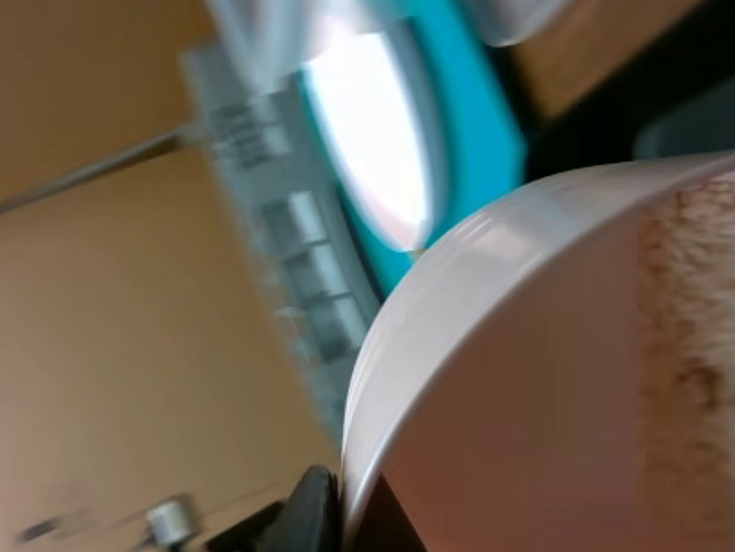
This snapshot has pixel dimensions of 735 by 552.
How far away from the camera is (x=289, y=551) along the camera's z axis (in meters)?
0.07

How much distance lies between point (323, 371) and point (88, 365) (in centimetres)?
75.9

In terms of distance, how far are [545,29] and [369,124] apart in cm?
19.7

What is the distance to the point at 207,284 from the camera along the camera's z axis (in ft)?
3.76

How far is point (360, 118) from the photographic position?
417 mm

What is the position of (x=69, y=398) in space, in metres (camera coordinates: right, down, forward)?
(-0.567, 0.234, 1.091)

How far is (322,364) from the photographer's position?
1.743 feet

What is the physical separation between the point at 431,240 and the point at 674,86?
22.0 centimetres

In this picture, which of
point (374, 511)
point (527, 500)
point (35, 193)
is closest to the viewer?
point (374, 511)

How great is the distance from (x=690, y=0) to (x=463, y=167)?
160mm

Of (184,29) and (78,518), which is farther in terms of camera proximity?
(78,518)

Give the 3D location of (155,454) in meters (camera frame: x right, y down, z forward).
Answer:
(-0.410, 0.345, 1.112)

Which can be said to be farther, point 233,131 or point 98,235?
point 98,235

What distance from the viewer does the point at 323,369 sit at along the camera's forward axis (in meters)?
0.53

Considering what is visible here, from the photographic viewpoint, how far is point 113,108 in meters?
0.84

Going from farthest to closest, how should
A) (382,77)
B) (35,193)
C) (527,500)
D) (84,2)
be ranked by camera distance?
(35,193) > (84,2) > (382,77) > (527,500)

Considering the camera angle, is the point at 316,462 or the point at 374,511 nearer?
the point at 374,511

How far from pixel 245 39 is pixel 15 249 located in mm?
1080

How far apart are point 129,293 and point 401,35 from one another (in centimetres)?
95.6

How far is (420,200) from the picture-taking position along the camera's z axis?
35.3 centimetres

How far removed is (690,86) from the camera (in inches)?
6.36

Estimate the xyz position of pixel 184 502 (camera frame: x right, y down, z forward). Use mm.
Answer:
(-175, 215, 550)

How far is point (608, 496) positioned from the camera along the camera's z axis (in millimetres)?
137
